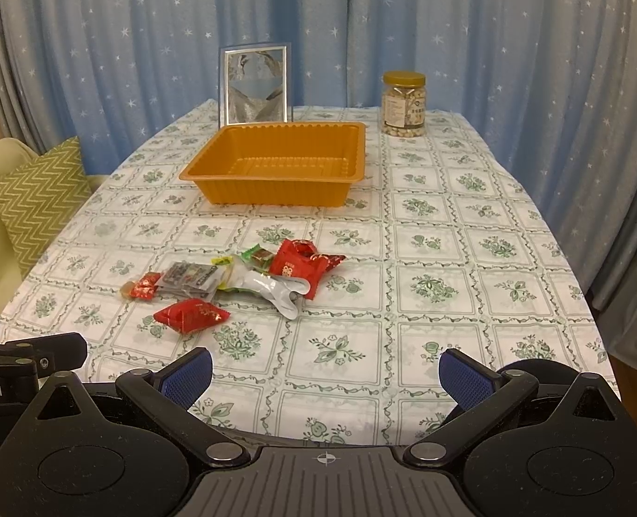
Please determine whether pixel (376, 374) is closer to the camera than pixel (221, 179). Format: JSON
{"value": true}
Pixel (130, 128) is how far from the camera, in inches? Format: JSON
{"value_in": 42.2}
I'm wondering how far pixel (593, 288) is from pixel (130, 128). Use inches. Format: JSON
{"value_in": 79.3}
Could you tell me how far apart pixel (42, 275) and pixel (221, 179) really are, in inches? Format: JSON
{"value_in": 13.1}
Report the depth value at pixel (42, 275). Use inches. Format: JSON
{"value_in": 16.6}
